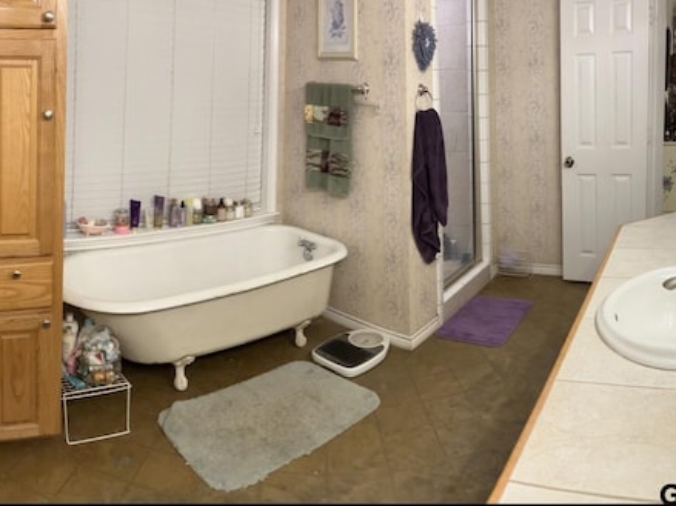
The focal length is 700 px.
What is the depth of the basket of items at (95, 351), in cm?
295.9
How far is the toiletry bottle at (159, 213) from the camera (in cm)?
384.0
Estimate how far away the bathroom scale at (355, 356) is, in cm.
354.1
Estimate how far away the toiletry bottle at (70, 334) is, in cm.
297.1
